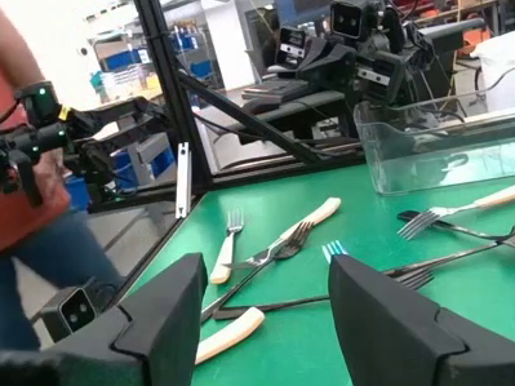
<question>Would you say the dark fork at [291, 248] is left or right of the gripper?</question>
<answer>right</answer>
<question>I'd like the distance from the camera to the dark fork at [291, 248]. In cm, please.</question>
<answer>49.3 centimeters</answer>
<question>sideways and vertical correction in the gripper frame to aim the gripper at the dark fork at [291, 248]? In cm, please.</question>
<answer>6.7 centimeters right, then 17.0 centimeters down</answer>
